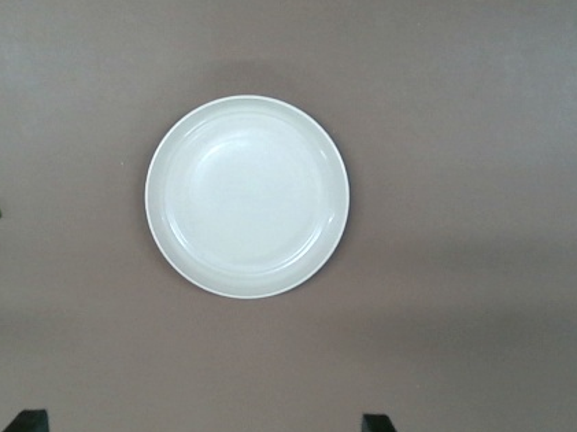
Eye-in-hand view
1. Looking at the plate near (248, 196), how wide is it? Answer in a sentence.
I'd say 19.8 cm.
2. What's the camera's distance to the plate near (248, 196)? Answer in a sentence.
I'd estimate 53.7 cm.
